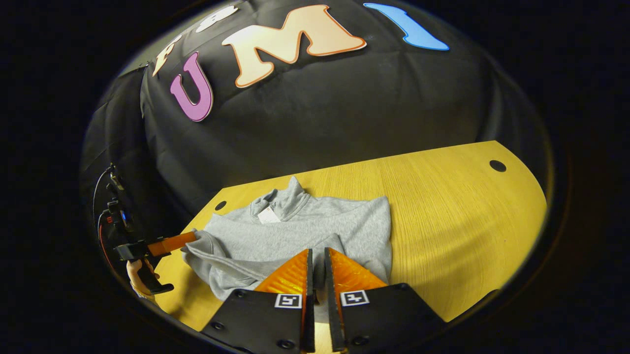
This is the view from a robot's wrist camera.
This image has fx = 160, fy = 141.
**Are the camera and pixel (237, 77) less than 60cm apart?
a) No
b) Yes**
b

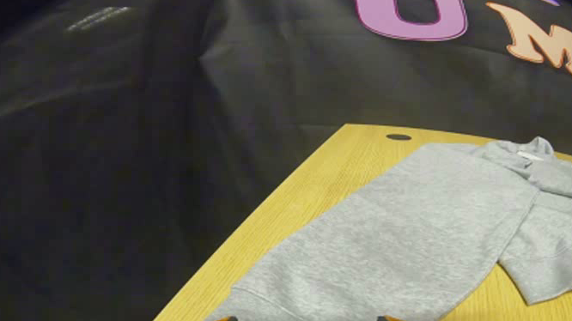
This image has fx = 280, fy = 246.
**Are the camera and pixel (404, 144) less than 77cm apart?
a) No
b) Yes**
b

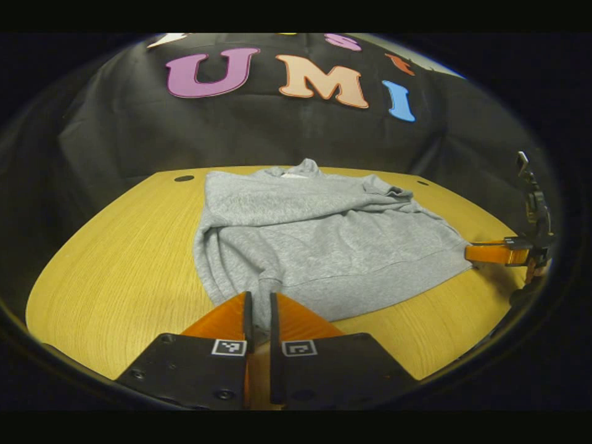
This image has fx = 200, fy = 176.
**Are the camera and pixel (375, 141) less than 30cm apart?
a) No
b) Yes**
a

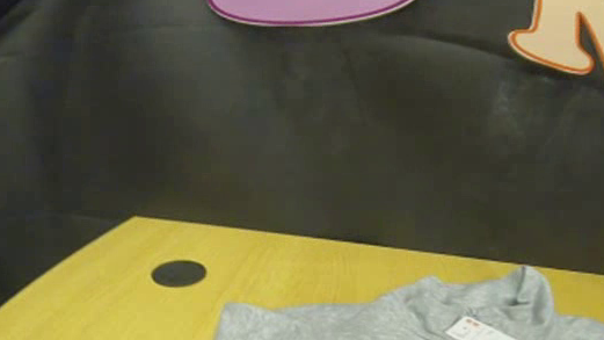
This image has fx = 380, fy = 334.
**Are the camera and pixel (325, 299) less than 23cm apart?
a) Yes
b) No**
b

